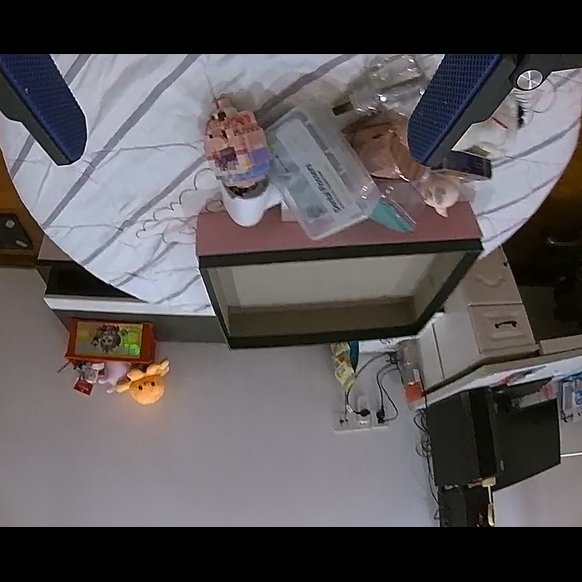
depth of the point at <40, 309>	1.45 metres.
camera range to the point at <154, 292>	0.48 metres.
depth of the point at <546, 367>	1.30 metres.
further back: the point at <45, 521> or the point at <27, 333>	The point at <27, 333>.
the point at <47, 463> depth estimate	1.19 metres.
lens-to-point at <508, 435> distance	1.46 metres.
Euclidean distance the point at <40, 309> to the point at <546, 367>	2.17 metres.
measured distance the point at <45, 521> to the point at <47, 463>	0.25 metres.
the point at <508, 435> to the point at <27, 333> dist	2.19 metres.
